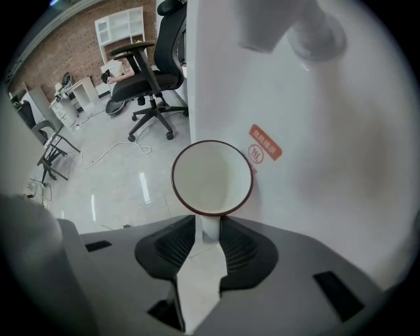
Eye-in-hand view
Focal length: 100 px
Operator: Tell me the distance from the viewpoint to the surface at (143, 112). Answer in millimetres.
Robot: 894 millimetres
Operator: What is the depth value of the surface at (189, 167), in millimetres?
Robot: 105 millimetres
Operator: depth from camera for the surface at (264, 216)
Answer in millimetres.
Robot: 97 millimetres
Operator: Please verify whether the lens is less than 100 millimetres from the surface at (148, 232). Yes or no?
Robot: yes
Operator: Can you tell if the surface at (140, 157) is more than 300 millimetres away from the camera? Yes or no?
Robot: yes
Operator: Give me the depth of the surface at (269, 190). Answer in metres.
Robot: 0.083 metres
